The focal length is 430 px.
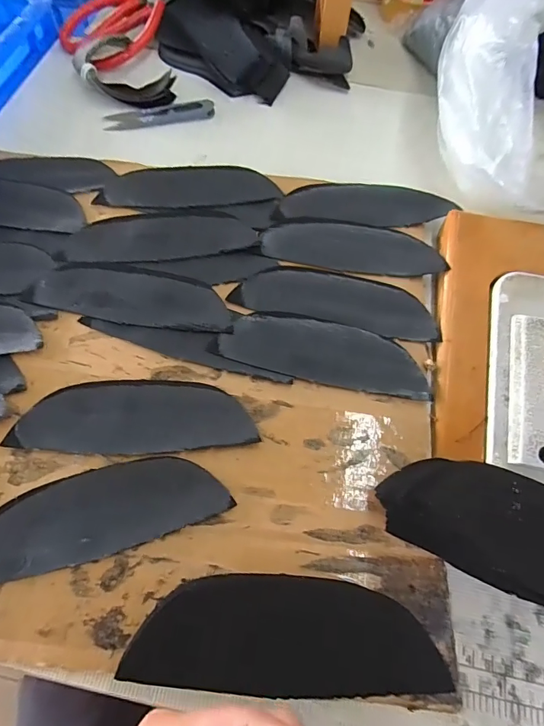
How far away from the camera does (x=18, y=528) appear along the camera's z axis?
23.7cm

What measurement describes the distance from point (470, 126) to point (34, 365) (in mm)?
359

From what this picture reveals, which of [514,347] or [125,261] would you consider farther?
[125,261]

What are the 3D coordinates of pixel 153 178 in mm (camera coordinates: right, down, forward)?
(-101, -157, 366)

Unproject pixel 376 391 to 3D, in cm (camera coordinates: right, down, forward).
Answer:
(6.8, 1.9, 28.1)

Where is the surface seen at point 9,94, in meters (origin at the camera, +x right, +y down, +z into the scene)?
(-0.255, -0.261, 0.418)

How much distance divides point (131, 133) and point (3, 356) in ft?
0.798

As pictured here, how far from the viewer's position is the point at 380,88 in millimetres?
443

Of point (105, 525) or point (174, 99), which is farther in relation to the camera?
point (174, 99)

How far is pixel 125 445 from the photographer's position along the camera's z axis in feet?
0.860

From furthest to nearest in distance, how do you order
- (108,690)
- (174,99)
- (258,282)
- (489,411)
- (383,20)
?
(383,20), (174,99), (258,282), (489,411), (108,690)

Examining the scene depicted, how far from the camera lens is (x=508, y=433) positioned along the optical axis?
0.882ft

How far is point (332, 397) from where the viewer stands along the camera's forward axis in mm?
279

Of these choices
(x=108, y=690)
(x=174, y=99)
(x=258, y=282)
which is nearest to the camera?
(x=108, y=690)

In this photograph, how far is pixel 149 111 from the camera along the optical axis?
0.411 m

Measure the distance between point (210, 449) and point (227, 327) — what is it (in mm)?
85

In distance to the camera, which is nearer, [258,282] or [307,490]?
[307,490]

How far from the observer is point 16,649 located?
0.215 meters

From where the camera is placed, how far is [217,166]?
373mm

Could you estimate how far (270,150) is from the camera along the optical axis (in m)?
0.399

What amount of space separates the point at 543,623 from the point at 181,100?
49.1 centimetres

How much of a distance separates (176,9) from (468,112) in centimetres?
33.2

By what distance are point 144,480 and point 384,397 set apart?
15.8cm
